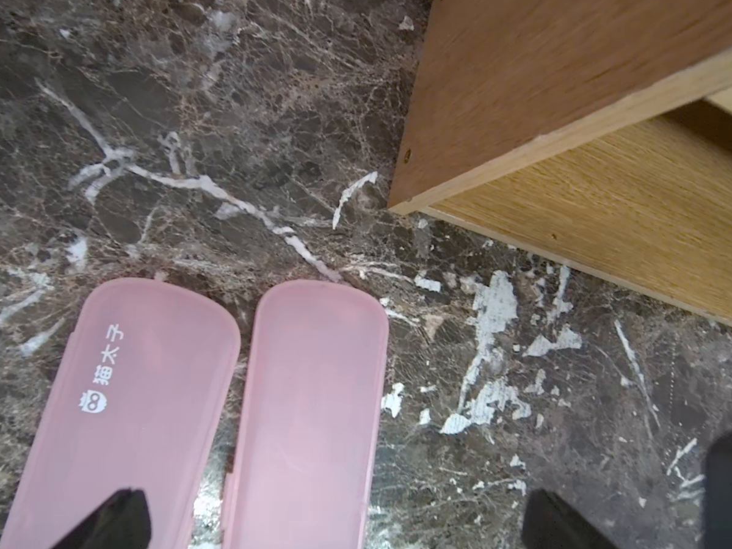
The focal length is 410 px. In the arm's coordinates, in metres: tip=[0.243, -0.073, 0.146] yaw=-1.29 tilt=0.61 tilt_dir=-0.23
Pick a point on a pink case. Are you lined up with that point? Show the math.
Pink case: pixel (300, 478)
Where the gripper would land if it went straight down: (259, 400)
Offset right in the picture ≈ 0.021 m
Offset up in the picture ≈ -0.038 m
Picture right, in the arm's axes = (cos(yaw), sin(yaw)) = (cos(-1.29), sin(-1.29)) = (0.277, -0.961)
Picture up, in the arm's axes = (-sin(yaw), cos(yaw)) = (0.961, 0.277)
Move = offset right × picture right + offset up × picture up = 0.021 × (0.277, -0.961) + (-0.038) × (0.961, 0.277) = (-0.031, -0.031) m
New position = tip + move = (0.243, -0.073) + (-0.031, -0.031) = (0.212, -0.104) m
Distance to move = √((-0.031)² + (-0.031)²) = 0.044 m
Lined up (within 0.02 m)? 0.044 ≥ 0.02, so no
